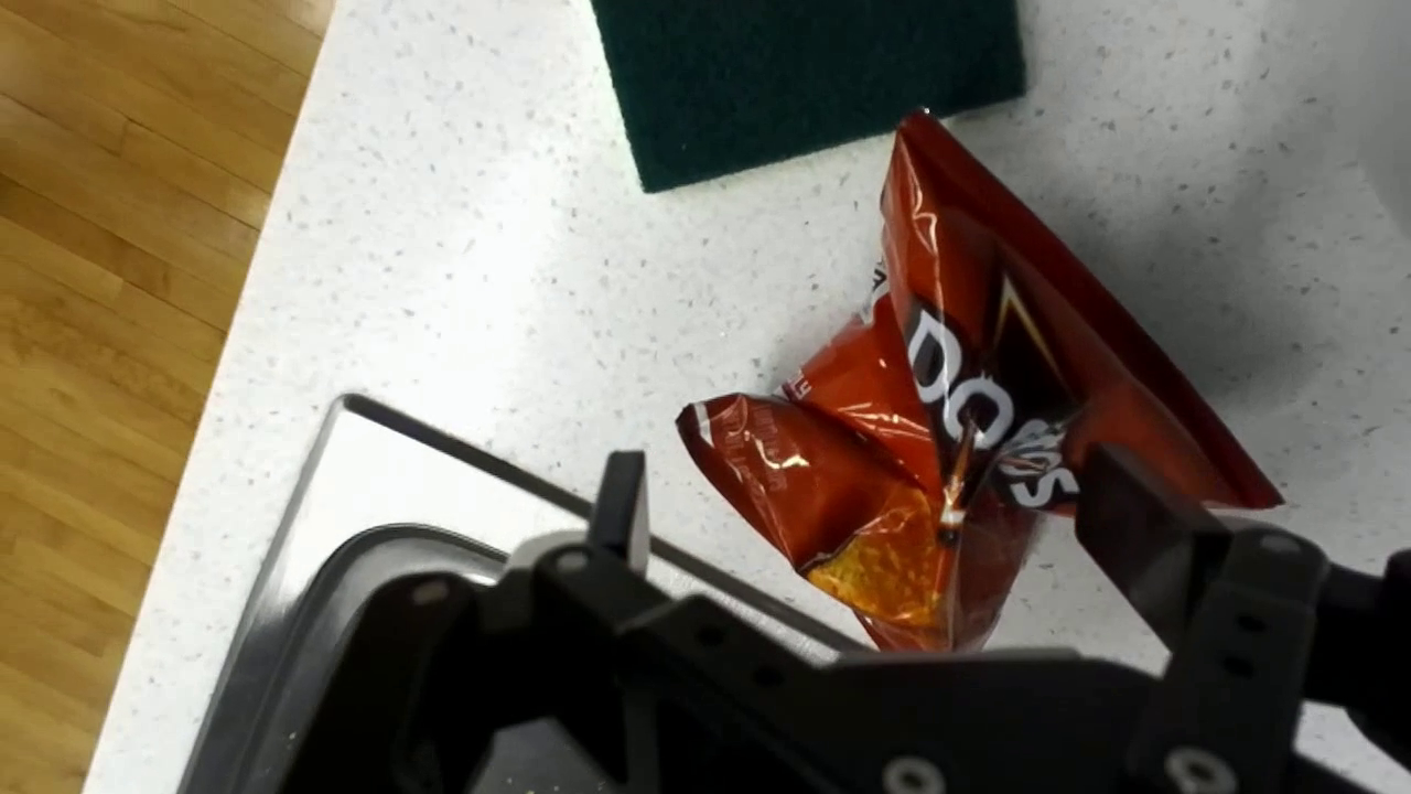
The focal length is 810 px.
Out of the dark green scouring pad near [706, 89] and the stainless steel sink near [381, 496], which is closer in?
The dark green scouring pad is the nearer one.

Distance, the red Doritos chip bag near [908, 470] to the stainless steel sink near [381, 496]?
Close to 0.189 metres.

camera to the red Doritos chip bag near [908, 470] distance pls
The red Doritos chip bag near [908, 470] sits about 0.217 metres away.

